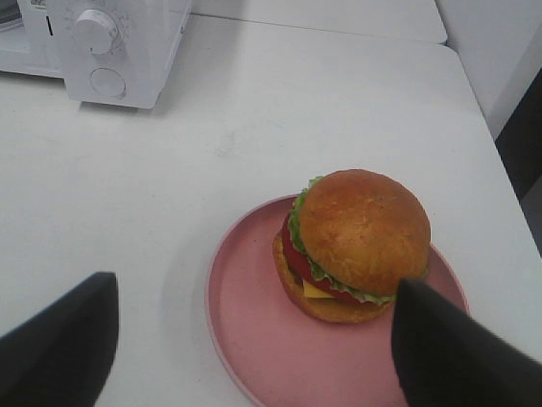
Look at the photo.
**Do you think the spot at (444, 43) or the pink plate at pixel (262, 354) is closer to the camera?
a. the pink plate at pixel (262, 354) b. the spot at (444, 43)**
a

